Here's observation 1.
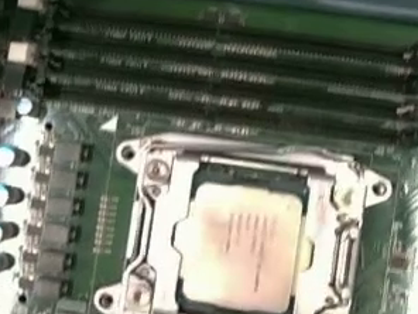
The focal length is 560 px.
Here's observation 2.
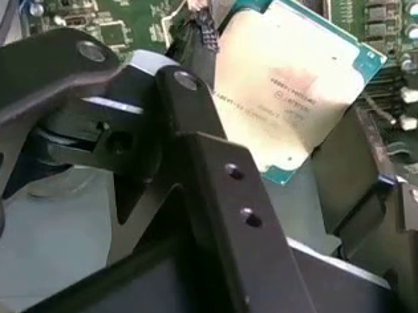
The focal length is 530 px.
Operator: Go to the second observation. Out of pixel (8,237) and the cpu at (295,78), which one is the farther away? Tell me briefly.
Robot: It would be pixel (8,237).
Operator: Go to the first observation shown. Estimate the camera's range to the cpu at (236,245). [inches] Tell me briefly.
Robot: Maybe 8.0 in.
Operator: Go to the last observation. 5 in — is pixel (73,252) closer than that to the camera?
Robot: no
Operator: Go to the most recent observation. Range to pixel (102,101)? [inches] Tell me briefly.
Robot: It's 4.3 in away.
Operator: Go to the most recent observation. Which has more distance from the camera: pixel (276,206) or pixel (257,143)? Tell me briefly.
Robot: My answer is pixel (276,206).
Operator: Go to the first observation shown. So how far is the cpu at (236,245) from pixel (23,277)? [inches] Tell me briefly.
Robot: I'd say 3.2 in.
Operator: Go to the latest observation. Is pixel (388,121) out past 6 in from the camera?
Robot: yes
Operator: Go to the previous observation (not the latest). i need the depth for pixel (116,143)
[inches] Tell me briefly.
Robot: About 8.4 in from the camera.
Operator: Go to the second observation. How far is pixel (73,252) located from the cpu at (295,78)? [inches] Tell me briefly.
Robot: It's about 7.7 in.
